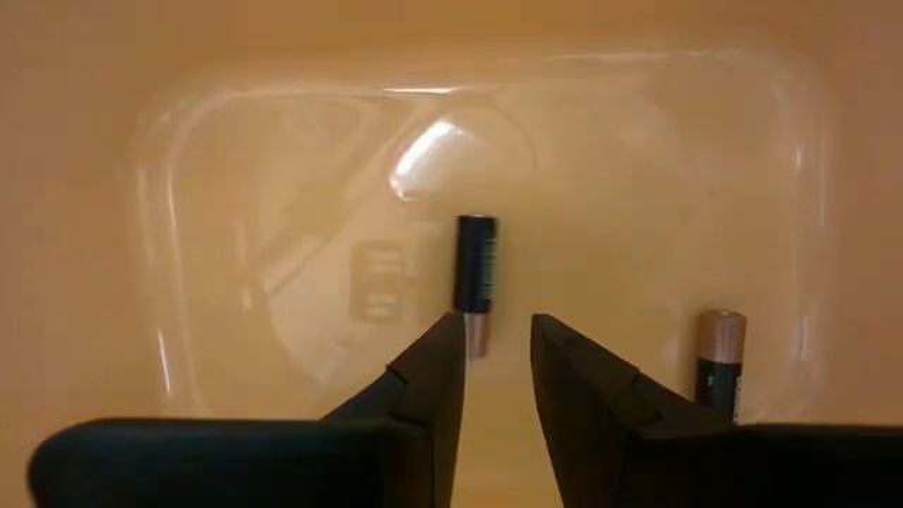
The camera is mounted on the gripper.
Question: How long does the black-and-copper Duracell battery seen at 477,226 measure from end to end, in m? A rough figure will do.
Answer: Approximately 0.06 m.

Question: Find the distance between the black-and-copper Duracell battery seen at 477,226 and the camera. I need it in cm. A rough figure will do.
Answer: Approximately 17 cm.

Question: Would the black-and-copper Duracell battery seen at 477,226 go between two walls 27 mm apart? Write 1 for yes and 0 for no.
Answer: 1

